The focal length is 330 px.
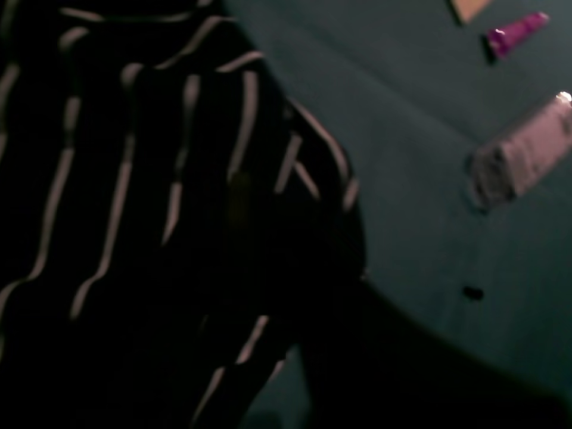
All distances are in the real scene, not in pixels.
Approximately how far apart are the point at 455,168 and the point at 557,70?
0.161 metres

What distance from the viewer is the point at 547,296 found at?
13.72 inches

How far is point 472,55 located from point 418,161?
10.1 centimetres

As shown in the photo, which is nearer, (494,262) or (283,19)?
(283,19)

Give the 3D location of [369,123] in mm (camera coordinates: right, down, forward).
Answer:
(56, -62, 230)

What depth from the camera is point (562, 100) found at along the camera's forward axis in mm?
331

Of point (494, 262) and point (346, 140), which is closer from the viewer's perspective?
point (346, 140)

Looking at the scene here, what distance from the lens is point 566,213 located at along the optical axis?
35.1cm

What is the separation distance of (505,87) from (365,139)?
0.511 feet

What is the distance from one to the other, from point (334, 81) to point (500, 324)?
261mm

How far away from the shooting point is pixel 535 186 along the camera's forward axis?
1.064ft

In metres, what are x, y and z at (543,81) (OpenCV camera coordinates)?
(0.228, -0.119, 0.317)

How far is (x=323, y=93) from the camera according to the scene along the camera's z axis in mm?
211

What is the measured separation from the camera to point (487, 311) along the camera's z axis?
11.87 inches

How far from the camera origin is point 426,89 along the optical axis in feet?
0.836

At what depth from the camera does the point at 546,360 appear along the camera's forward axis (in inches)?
13.92

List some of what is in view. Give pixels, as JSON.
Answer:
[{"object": "t-shirt", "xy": [44, 179]}]

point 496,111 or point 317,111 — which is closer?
point 317,111
